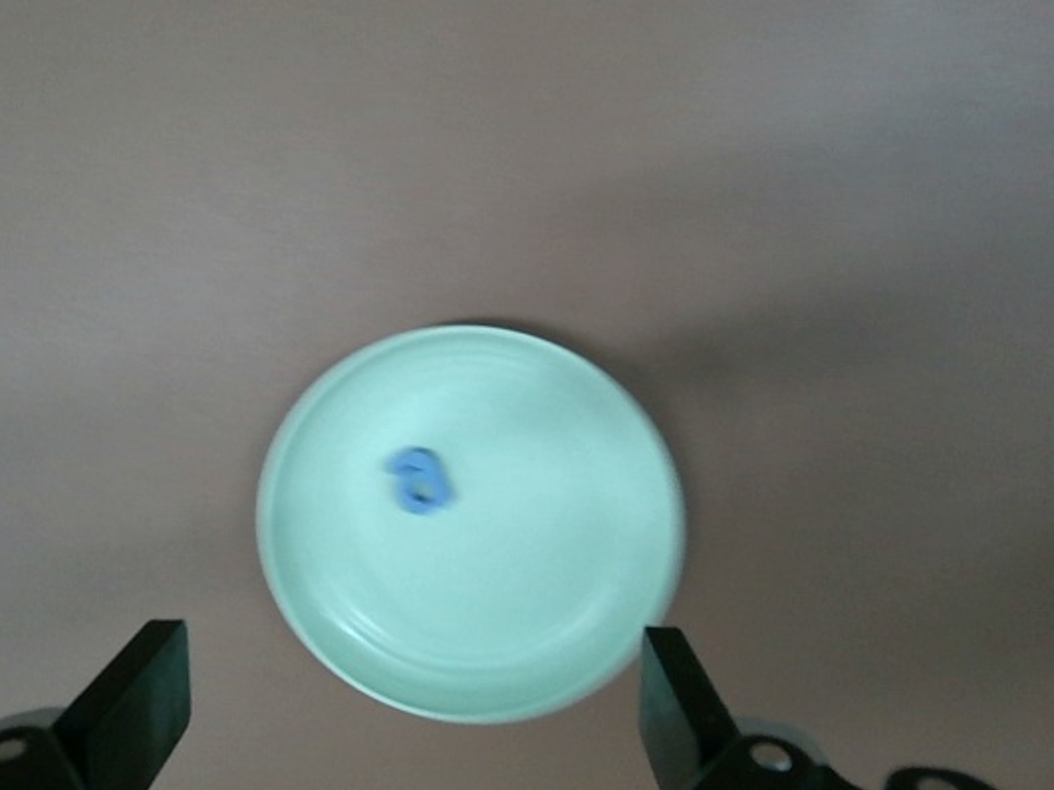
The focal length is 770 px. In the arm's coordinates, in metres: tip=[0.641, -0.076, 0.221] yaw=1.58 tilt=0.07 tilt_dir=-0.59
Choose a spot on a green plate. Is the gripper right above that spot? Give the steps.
Green plate: at (576, 485)
Going straight down, the gripper lands at: (460, 437)
Offset right in the picture ≈ 0.058 m
Offset up in the picture ≈ -0.025 m
Picture right, in the arm's axes = (cos(yaw), sin(yaw)) = (cos(1.58), sin(1.58)) = (-0.009, 1.000)
Picture up, in the arm's axes = (-sin(yaw), cos(yaw)) = (-1.000, -0.009)
Move = offset right * picture right + offset up * picture up = 0.058 * (-0.009, 1.000) + (-0.025) * (-1.000, -0.009) = (0.024, 0.058) m
Goal = tip + move = (0.641, -0.076) + (0.024, 0.058) = (0.665, -0.018) m
Distance to move = sqrt(0.024^2 + 0.058^2) = 0.063 m
Lined up (within 0.02 m)? 0.063 >= 0.02, so no
